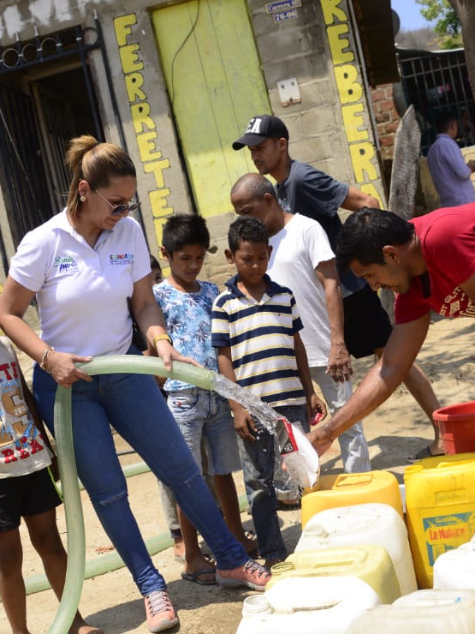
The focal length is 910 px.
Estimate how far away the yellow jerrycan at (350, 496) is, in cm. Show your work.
Edges: (301, 502), (401, 491)
Actual size ≈ 36.7 cm
Size in the image = √((401 − 301)² + (502 − 491)²) = 101 px
Distance = focal length × actual size ÷ size in the image = 910 × 36.7 ÷ 101 = 330.7 cm
